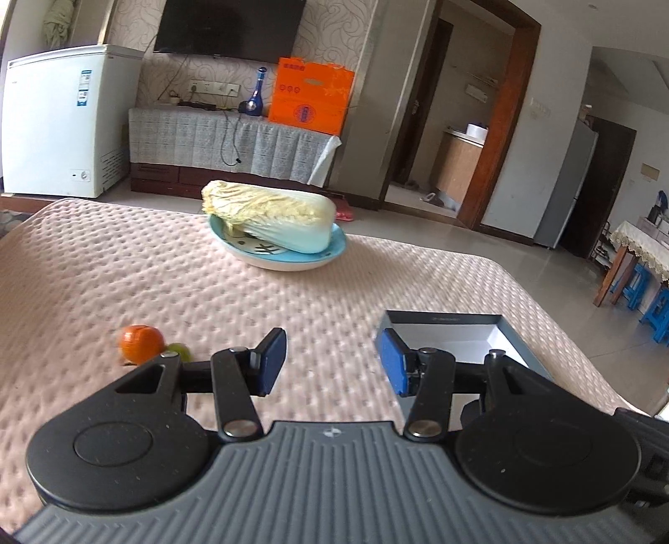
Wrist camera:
d(point [79, 259], point [262, 324]) (centimetres) = 25.5
depth at point [174, 141] (centimetres) = 146.3
point [79, 259] distance from lens (centimetres) = 29.4
distance point [137, 228] to point [459, 7] (centimetres) = 389.4
point [137, 228] distance from lens (centimetres) = 39.4
